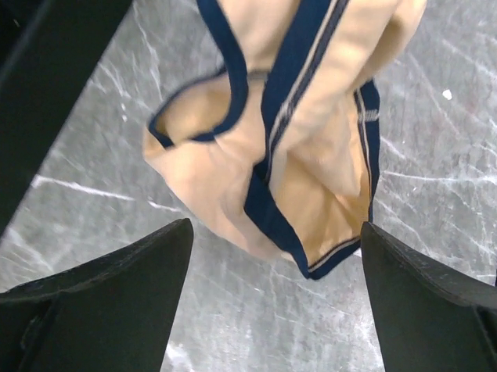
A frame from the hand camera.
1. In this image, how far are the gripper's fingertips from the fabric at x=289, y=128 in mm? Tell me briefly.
About 48 mm.
